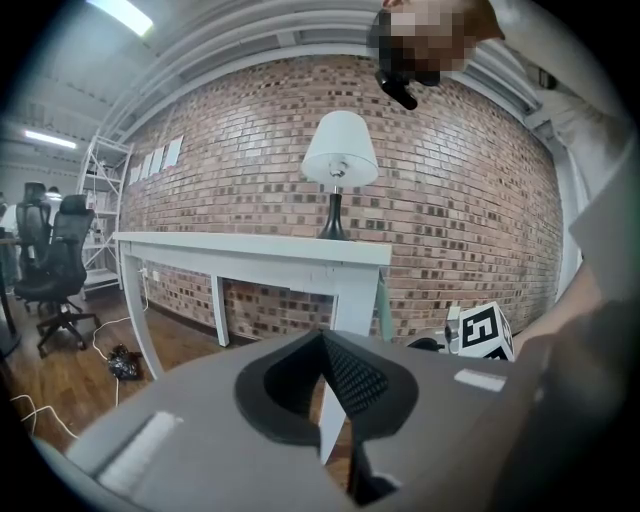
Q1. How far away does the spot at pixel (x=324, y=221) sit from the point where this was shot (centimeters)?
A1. I'd say 79.0 cm.

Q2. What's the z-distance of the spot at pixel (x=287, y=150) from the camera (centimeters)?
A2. About 77.7 cm from the camera.

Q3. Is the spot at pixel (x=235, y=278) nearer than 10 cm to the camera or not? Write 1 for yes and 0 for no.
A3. 0

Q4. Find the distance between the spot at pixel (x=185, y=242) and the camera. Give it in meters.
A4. The camera is 0.196 m from the spot at pixel (x=185, y=242).

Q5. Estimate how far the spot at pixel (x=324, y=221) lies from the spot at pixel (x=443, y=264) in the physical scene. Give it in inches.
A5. It's about 29.2 in.

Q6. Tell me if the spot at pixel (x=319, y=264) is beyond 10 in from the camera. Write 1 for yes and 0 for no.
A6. 0

